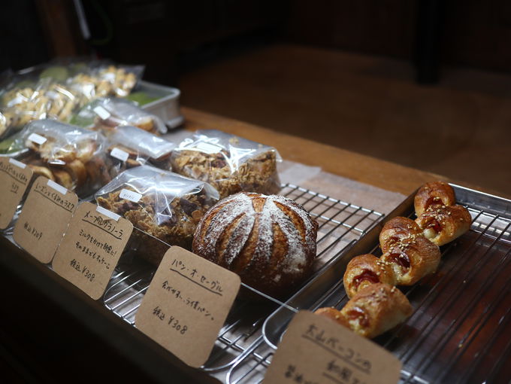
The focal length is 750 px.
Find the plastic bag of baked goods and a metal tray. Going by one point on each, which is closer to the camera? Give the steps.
Plastic bag of baked goods: at (158, 206), depth ≈ 84.7 cm
Metal tray: at (162, 102), depth ≈ 119.8 cm
Compare the depths: 84.7 < 119.8
Answer: plastic bag of baked goods
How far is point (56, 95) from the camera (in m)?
1.22
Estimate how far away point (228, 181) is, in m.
0.91
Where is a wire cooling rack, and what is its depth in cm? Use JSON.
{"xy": [245, 310], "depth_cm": 76.8}
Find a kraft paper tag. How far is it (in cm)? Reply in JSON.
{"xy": [186, 305], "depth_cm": 70.9}
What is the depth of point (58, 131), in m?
1.03
